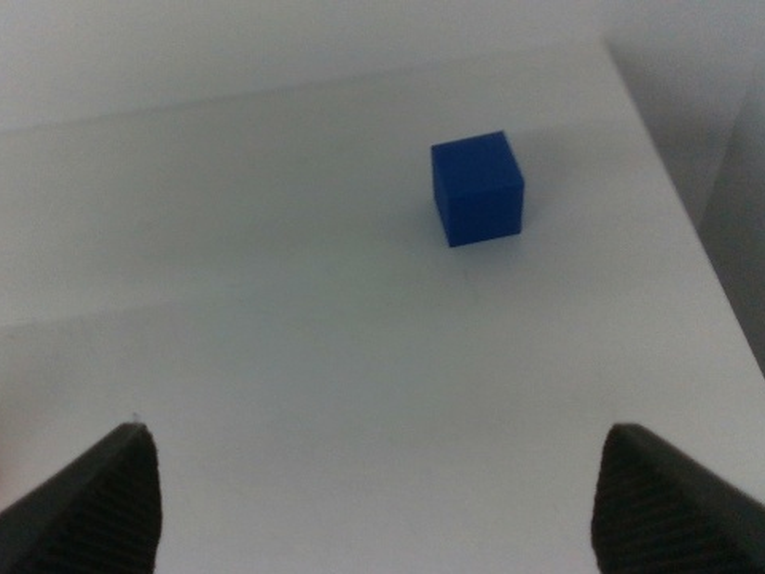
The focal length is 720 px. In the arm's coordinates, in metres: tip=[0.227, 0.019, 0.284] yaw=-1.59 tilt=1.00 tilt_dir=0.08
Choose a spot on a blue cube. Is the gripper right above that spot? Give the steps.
Blue cube: at (477, 188)
Where the gripper would land: below the image
Error right in the image ≈ 0.048 m
Error up in the image ≈ 0.282 m
Image right, in the arm's axes = (cos(yaw), sin(yaw)) = (cos(-1.59), sin(-1.59)) = (-0.019, -1.000)
Image up, in the arm's axes = (-sin(yaw), cos(yaw)) = (1.000, -0.019)
Move = error right · image right + error up · image up = 0.048 · (-0.019, -1.000) + 0.282 · (1.000, -0.019) = (0.281, -0.053) m
Goal = tip + move = (0.227, 0.019) + (0.281, -0.053) = (0.508, -0.034) m
Distance to move = √(0.281² + (-0.053)²) = 0.286 m
Lined up (within 0.02 m)? 0.286 ≥ 0.02, so no
